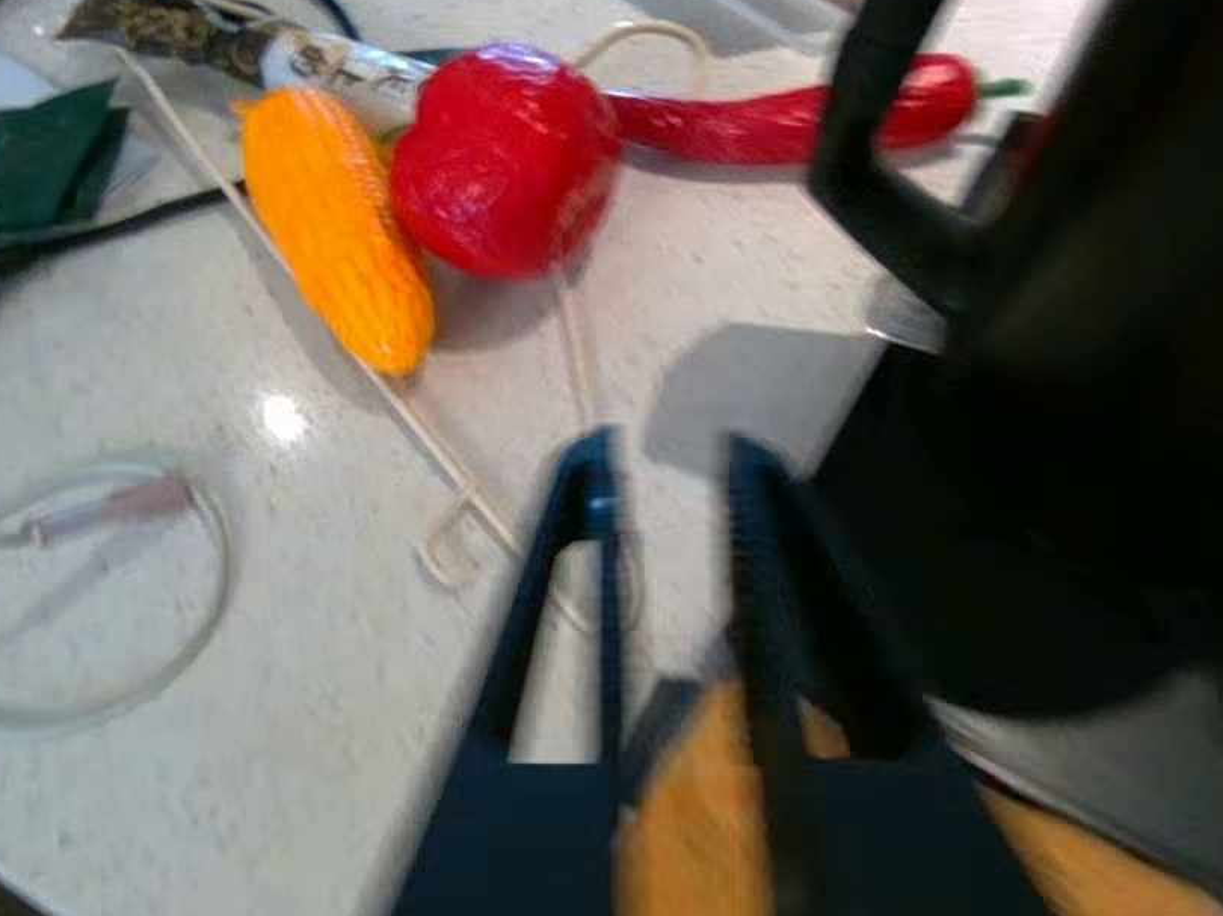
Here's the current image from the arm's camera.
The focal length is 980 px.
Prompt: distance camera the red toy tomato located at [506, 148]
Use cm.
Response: 30.7 centimeters.

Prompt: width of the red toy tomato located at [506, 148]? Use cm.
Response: 6.7 centimeters.

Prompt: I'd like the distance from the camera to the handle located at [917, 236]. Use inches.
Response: 11.4 inches.

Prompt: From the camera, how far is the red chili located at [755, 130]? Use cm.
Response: 37.4 centimeters.

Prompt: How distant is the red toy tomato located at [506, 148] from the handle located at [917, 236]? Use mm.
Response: 129 millimeters.

